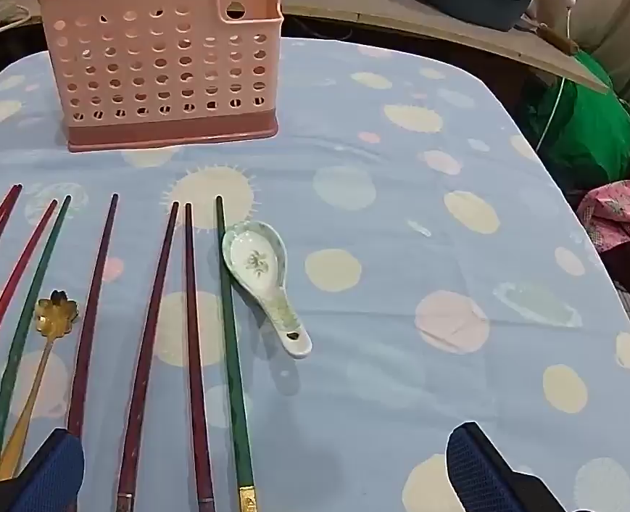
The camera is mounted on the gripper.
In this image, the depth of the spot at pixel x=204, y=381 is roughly 22 centimetres.
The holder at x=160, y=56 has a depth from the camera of 30 centimetres.
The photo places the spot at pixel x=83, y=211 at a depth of 29 centimetres.
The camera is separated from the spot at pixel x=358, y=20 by 63 centimetres.
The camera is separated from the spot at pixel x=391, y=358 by 24 centimetres.
